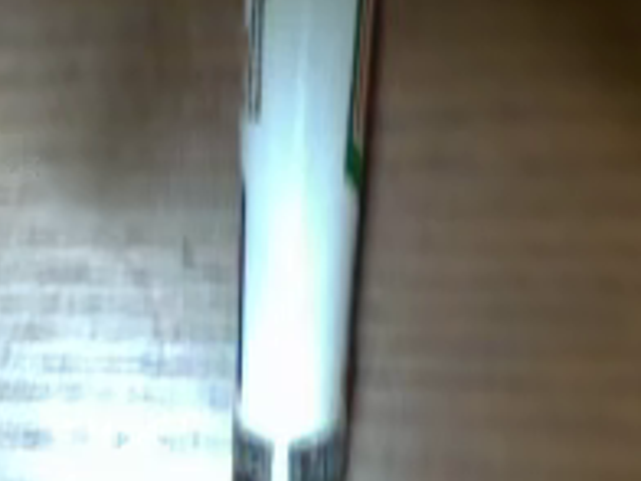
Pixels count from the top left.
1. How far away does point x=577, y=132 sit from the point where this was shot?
13.8 cm
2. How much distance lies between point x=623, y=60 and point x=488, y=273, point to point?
3.2 cm
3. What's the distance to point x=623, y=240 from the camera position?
14.2 cm
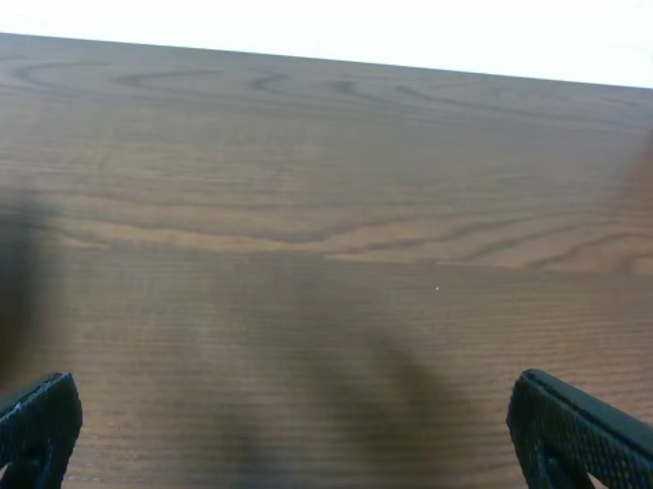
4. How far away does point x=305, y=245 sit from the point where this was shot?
30.5 cm
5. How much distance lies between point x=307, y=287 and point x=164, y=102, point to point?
26.4 cm
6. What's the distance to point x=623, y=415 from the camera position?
7.1 cm
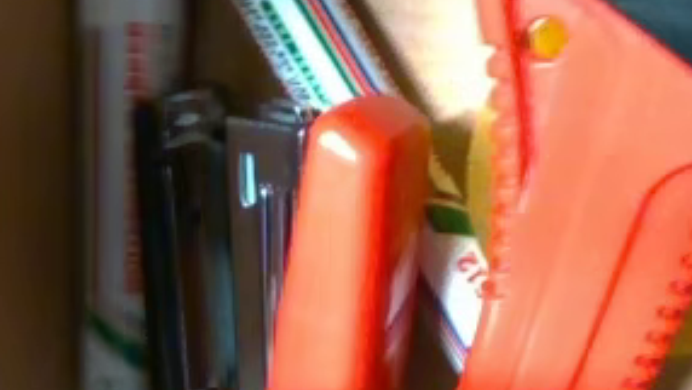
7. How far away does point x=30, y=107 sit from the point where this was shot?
12.4 cm
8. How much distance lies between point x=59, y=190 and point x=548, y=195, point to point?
8.3 cm
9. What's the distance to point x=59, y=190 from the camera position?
13.5 cm
